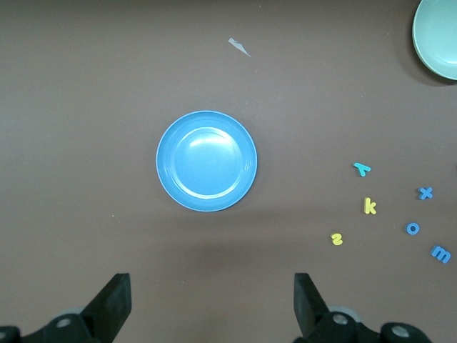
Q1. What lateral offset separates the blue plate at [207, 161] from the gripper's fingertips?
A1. left: 37 millimetres

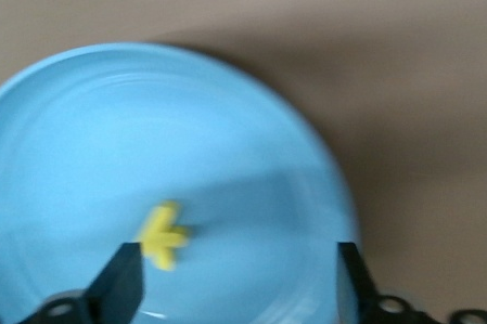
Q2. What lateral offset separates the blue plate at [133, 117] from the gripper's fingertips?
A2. left: 55 millimetres

